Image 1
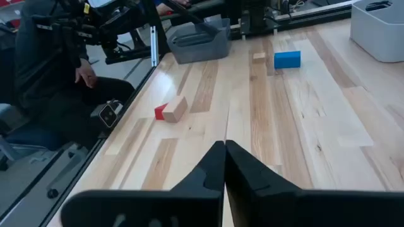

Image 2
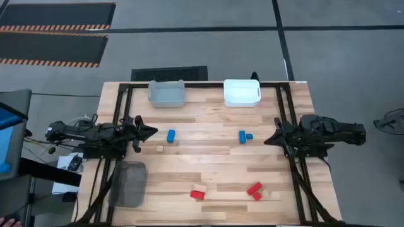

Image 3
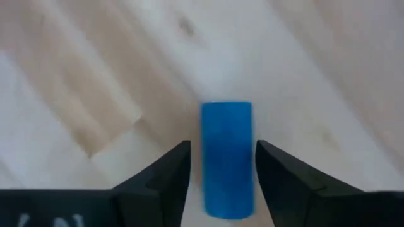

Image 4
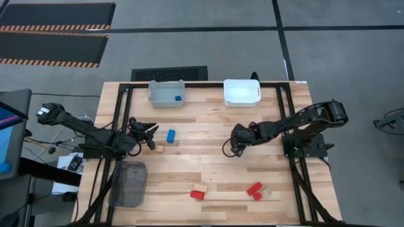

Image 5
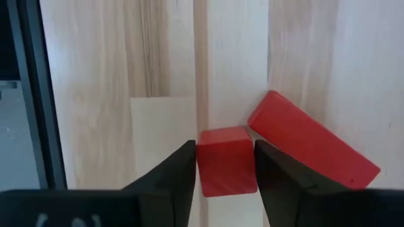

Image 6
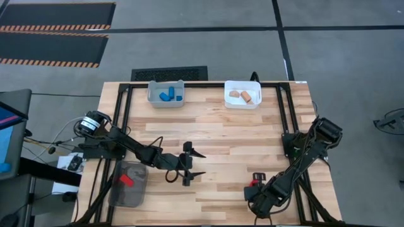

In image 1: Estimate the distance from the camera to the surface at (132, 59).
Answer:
33.4 inches
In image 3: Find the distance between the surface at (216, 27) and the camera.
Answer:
5.2 inches
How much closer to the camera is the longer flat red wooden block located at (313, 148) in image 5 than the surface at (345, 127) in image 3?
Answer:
0.9 inches
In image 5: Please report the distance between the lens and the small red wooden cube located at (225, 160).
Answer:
3.9 inches
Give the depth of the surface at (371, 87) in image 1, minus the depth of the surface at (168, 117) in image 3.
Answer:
9.9 inches
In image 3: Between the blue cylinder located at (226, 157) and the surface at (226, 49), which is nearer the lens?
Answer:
The blue cylinder located at (226, 157)
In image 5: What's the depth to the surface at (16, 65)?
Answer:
5.2 inches
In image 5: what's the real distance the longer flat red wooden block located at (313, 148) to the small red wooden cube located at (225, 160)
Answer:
2.0 inches
